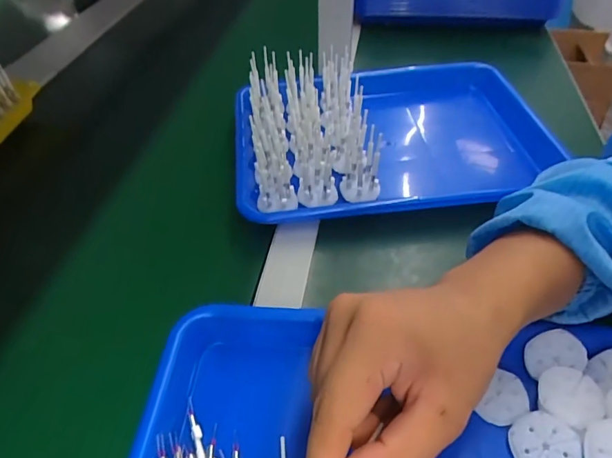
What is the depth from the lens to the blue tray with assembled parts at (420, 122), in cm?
48.8
